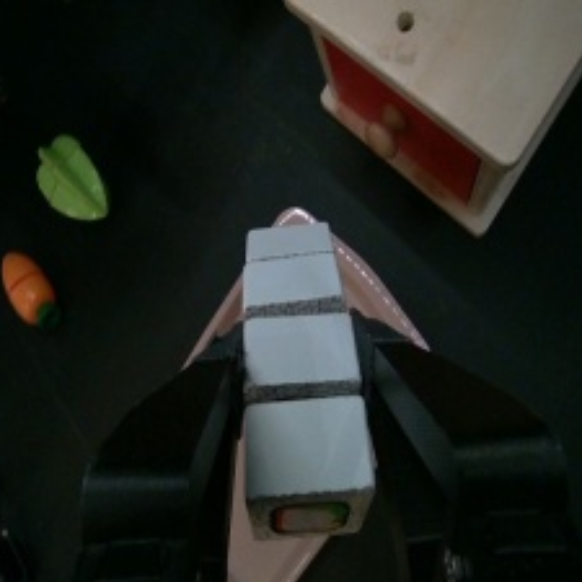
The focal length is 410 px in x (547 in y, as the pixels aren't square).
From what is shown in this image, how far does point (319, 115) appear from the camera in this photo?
33.7 cm

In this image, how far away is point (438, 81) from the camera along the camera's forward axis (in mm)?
200

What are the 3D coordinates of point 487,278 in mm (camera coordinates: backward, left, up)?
(-285, -136, 7)

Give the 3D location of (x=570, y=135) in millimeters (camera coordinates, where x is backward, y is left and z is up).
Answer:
(-282, -192, 80)

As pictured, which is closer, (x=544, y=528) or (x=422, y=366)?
(x=544, y=528)

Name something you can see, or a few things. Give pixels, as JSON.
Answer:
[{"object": "sushi roll", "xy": [298, 373]}]

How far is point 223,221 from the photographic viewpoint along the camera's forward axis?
350 millimetres

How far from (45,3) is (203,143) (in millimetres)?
284

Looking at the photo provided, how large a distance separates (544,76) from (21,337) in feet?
1.510

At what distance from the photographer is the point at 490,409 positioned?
8.3 cm

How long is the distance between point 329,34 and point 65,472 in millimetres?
356

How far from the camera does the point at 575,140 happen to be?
0.280 m

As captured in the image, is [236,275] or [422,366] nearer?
[422,366]

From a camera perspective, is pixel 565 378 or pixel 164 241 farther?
pixel 164 241

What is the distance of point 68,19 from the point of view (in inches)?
17.84

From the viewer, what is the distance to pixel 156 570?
0.068 m

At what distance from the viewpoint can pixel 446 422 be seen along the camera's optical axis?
0.264 feet
